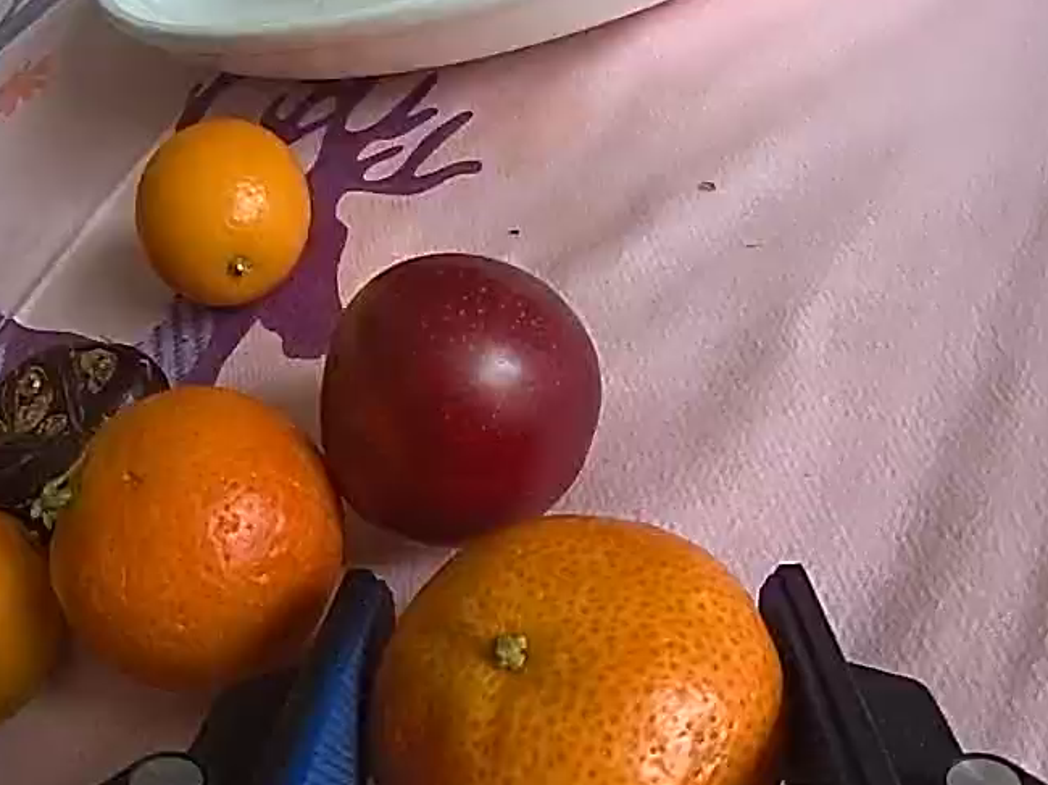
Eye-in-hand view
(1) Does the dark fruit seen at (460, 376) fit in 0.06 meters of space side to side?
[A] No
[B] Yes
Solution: B
